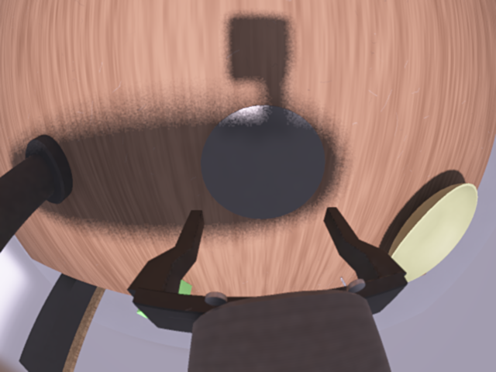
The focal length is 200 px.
In the comparison of the bowl at (434, 229) and the coaster at (263, 162), the gripper's nearest is the coaster.
The arm's lateral step to align the jaws with the spot at (154, 129) is 85 millimeters left.
For alignment with the spot at (207, 281), the direction of travel is left.
In gripper coordinates, the offset from the fingertips to the spot at (278, 287) is 38 millimeters right, 202 millimeters down and 74 millimeters forward.
Depth-wise, along the approach, the spot at (154, 129) lies in front of the fingers by 77 millimeters.
Along where the gripper points, the separation between its tips and the spot at (207, 281) is 76 millimeters.
